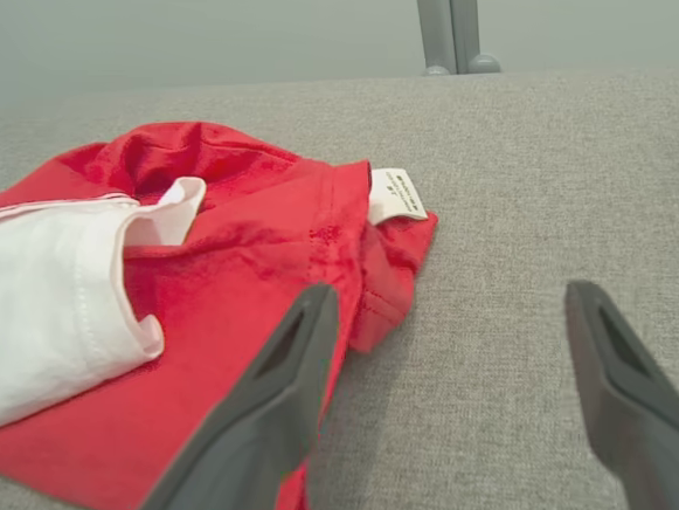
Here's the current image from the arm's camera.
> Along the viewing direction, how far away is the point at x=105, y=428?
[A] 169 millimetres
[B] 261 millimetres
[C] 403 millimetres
[A] 169 millimetres
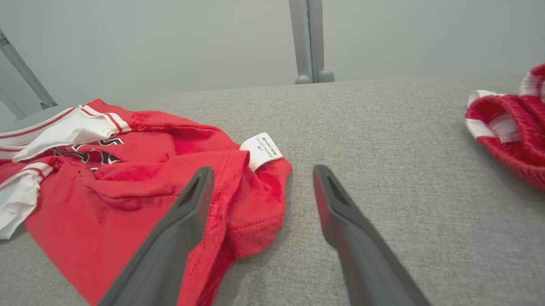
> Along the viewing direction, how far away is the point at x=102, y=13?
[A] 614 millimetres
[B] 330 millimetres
[A] 614 millimetres
